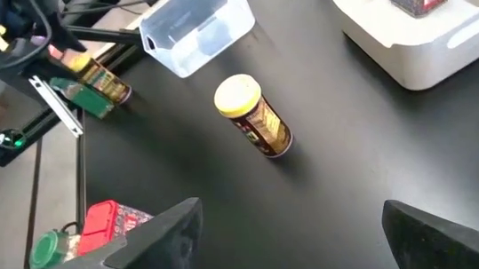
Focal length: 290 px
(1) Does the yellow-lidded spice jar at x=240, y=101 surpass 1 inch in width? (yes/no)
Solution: Yes
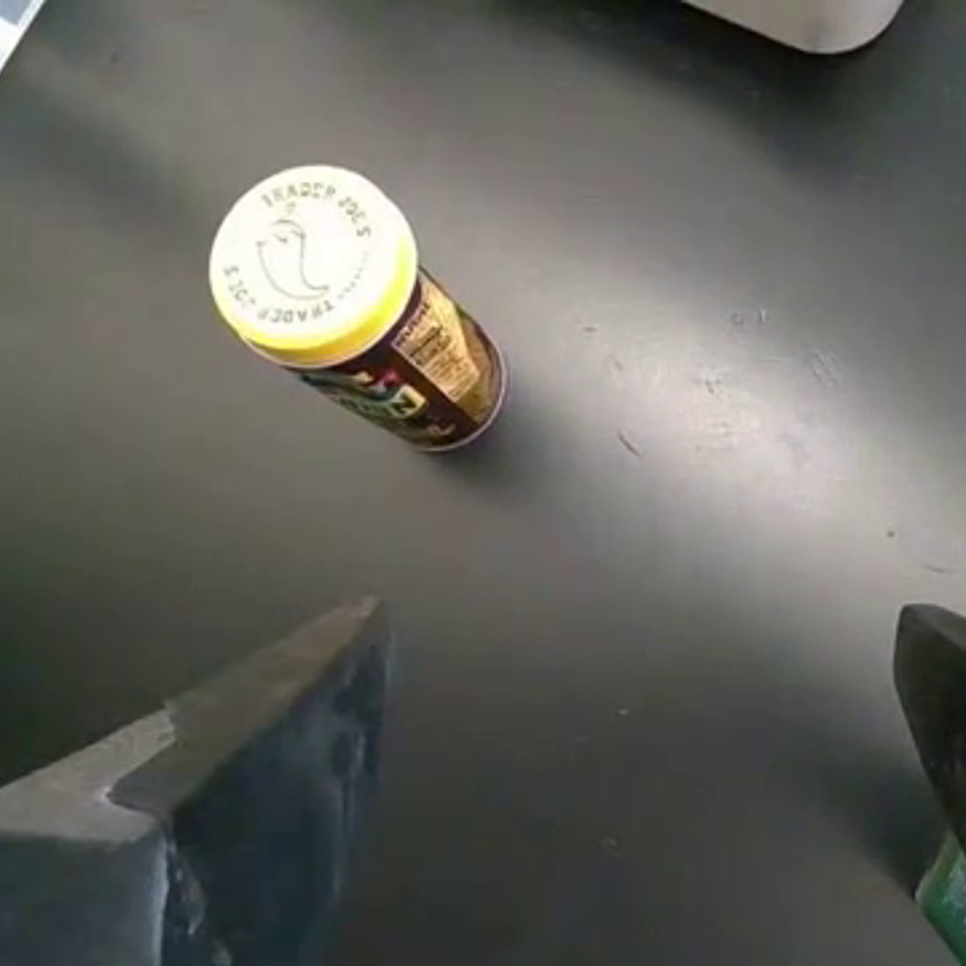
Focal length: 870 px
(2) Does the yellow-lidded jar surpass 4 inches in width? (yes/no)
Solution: No
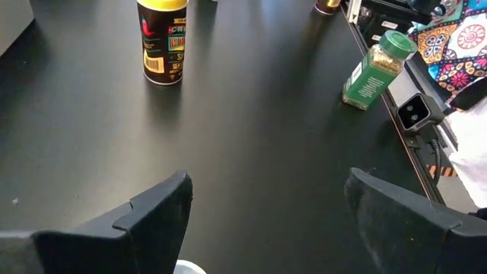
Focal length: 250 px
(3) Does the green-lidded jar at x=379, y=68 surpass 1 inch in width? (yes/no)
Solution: Yes
